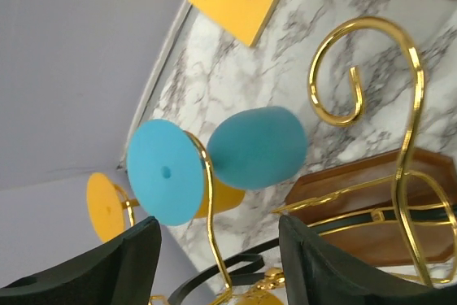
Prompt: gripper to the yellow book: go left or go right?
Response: Right.

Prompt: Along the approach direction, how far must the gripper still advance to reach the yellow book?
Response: 40.1cm.

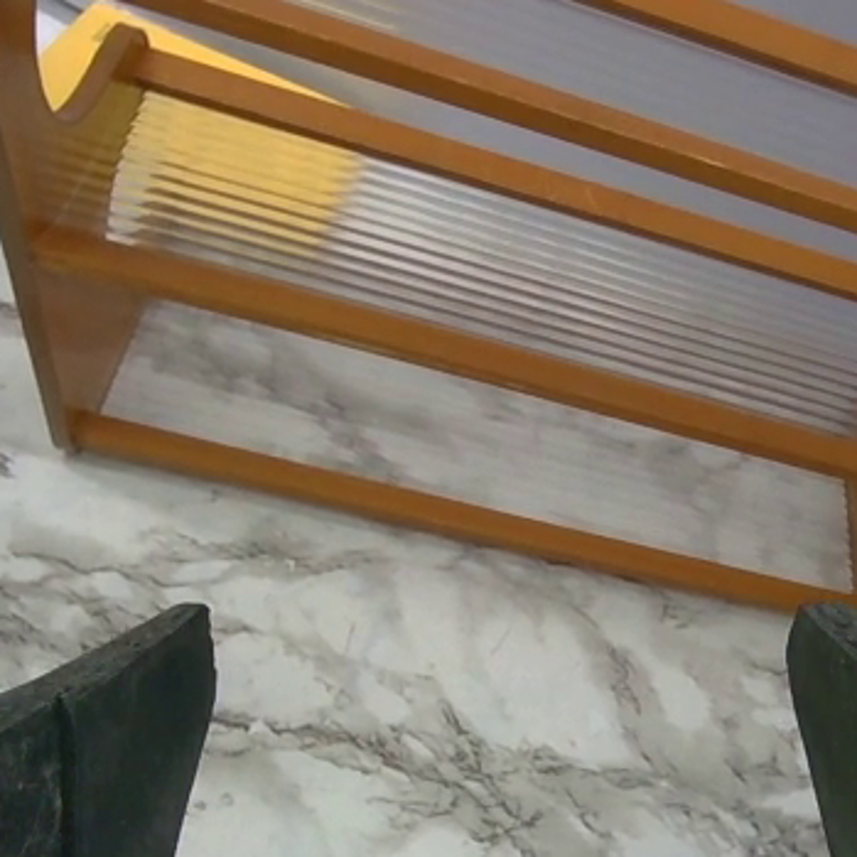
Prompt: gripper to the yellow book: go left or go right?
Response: Left.

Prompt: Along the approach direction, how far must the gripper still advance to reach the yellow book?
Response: 33.3cm.

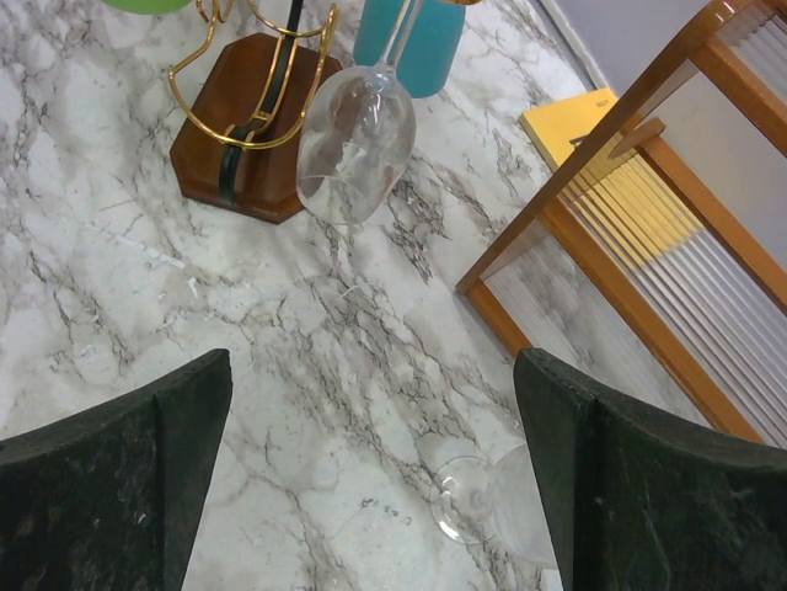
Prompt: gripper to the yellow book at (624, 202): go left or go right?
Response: Right.

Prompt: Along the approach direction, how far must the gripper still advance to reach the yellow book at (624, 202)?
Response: 23.4cm.

